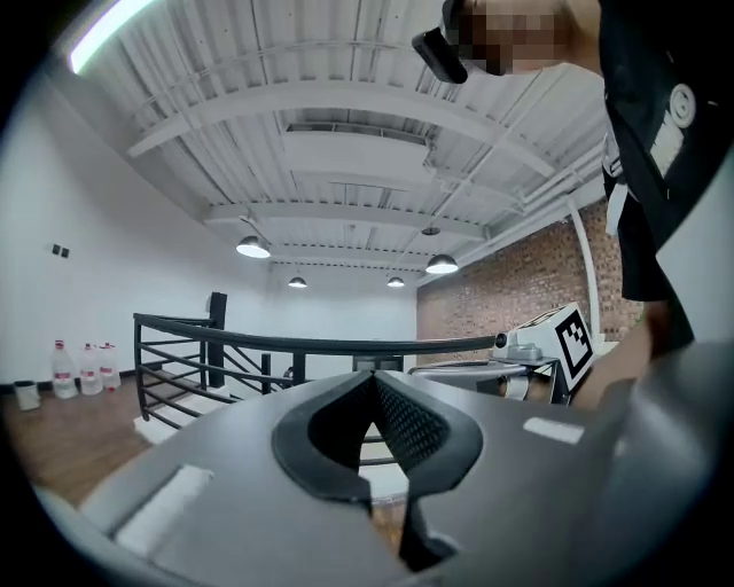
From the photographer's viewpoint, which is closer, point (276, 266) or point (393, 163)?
point (393, 163)

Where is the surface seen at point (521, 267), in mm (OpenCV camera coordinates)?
(2490, -368, 2339)

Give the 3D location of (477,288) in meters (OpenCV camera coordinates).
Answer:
(2.294, -0.032, 3.396)

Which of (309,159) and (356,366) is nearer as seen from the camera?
(309,159)

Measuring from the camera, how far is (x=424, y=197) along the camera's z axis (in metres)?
2.485

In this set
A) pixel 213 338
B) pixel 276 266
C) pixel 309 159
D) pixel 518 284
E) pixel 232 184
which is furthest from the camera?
pixel 276 266

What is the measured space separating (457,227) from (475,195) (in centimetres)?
101.9

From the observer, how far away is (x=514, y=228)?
90.63 inches

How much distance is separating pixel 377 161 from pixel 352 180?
43.8 centimetres

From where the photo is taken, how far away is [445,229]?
9.581 ft

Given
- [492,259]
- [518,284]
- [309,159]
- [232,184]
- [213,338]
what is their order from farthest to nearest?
[492,259] → [518,284] → [232,184] → [309,159] → [213,338]

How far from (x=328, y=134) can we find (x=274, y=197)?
1.723 m

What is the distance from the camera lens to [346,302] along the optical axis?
19.457 feet

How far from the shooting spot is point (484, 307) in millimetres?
3158

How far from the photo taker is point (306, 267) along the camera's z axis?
229.38 inches

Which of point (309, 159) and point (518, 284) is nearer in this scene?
point (309, 159)

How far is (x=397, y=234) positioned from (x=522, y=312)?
287.3 cm

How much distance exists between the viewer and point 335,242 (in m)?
4.199

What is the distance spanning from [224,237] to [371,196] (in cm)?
320.5

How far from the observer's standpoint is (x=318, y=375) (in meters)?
5.368

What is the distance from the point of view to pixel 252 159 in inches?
64.49

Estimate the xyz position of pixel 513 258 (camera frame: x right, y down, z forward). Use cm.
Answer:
(247.3, -54.6, 250.2)

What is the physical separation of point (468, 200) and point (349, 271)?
4449mm
